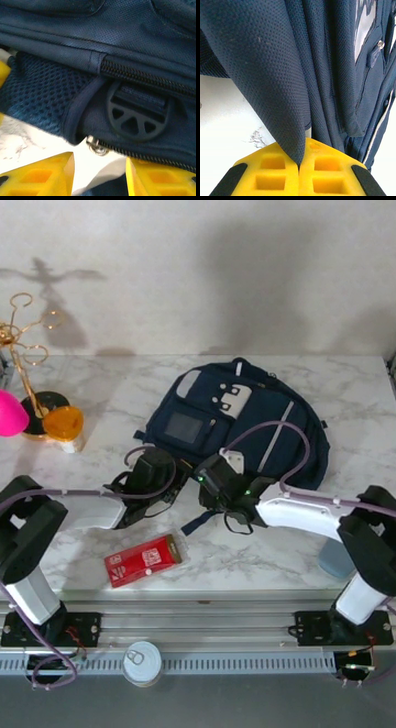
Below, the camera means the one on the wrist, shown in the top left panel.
To point the jaws dead-on at the black plastic buckle at pixel (138, 114), how much should they move horizontally and vertically in the tool frame in millimeters?
right: 17, then up: 35
